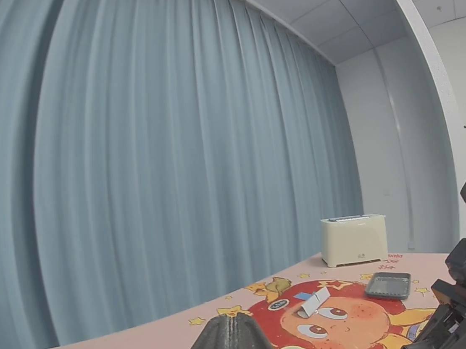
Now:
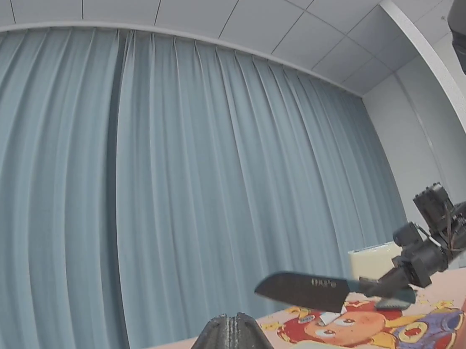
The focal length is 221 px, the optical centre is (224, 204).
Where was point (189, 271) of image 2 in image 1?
[127, 232]
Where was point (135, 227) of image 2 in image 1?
[60, 173]
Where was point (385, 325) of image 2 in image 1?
[390, 322]
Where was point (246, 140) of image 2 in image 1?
[209, 82]
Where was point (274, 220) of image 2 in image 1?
[232, 177]
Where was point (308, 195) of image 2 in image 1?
[271, 155]
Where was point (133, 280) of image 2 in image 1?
[54, 242]
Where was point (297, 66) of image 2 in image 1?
[276, 18]
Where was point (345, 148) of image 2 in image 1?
[313, 112]
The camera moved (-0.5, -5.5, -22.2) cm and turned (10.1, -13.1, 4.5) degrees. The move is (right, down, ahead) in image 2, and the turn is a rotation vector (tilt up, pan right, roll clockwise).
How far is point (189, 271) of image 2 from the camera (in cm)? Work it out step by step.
Match in image 1: (127, 232)
Lens distortion: too large to triangulate
Estimated depth ≈ 116.3 cm
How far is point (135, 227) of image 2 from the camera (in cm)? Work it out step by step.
Match in image 1: (60, 173)
Lens distortion: too large to triangulate
Estimated depth ≈ 111.2 cm
